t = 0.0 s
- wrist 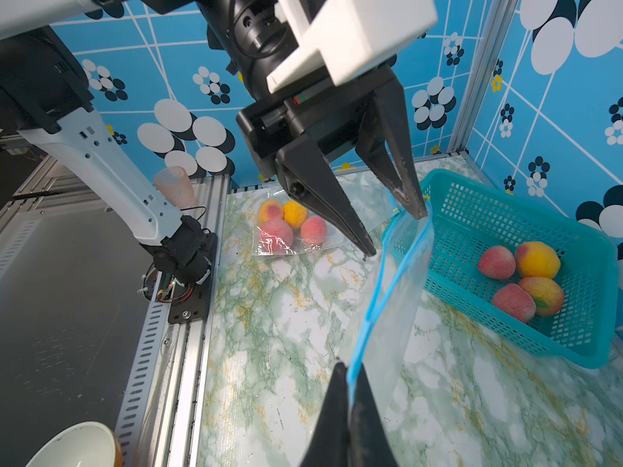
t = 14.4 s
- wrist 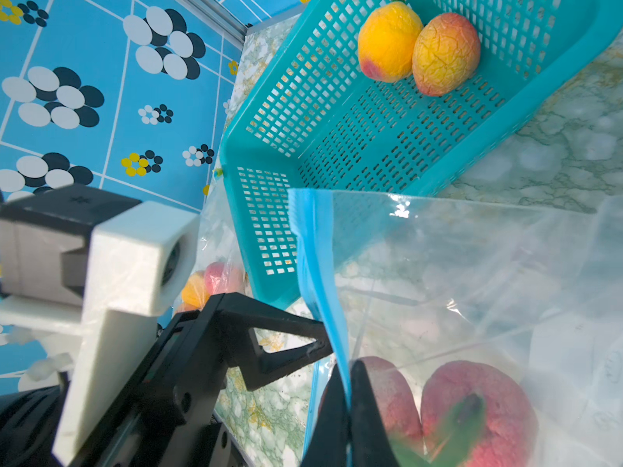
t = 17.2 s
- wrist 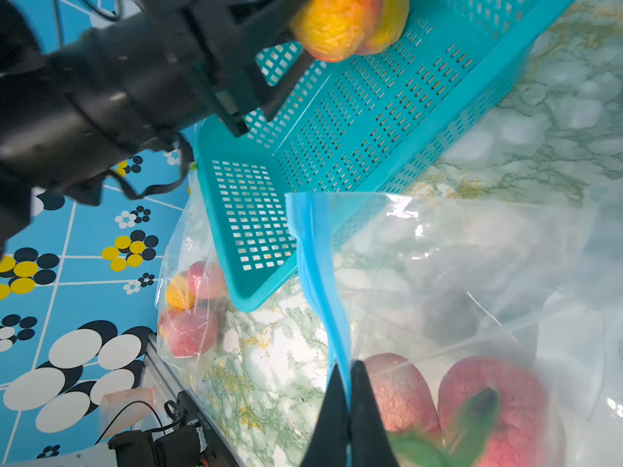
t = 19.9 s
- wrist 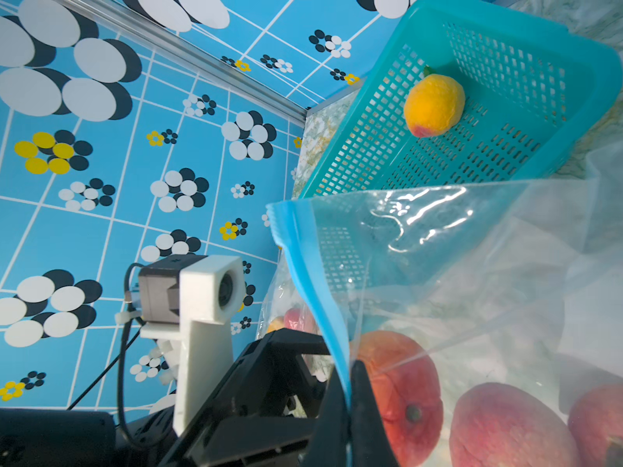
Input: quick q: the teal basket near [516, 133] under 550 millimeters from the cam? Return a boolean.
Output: True
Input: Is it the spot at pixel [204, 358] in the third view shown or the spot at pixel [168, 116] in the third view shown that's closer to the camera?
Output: The spot at pixel [168, 116] in the third view shown
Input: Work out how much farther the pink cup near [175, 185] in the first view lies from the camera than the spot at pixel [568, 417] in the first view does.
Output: Roughly 296 millimeters
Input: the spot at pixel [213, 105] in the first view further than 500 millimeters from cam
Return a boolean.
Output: True
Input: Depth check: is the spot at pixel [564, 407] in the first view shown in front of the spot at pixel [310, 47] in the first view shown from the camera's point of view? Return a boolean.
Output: False
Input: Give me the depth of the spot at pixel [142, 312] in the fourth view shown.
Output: Roughly 158 millimeters
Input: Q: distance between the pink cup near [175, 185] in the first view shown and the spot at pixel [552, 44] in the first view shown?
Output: Roughly 838 millimeters
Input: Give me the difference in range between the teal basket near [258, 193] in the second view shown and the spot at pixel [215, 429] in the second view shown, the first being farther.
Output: Roughly 220 millimeters
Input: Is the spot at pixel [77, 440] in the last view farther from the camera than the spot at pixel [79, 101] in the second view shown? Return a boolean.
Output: False
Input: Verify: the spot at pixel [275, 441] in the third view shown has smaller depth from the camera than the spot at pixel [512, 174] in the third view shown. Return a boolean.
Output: False
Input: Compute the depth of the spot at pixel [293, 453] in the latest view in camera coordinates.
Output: Roughly 127 millimeters
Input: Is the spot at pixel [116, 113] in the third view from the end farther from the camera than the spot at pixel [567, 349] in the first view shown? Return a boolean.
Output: True
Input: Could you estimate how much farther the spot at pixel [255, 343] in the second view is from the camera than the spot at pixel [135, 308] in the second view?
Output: Roughly 94 millimeters
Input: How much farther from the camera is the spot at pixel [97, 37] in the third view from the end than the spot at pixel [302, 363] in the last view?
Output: 302 millimeters
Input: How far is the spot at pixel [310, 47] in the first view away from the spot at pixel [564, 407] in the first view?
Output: Roughly 584 millimeters
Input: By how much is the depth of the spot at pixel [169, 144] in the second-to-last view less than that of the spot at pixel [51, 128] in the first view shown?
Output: 145 millimeters
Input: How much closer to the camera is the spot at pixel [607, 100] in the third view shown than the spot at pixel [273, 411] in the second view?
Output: 223 millimeters
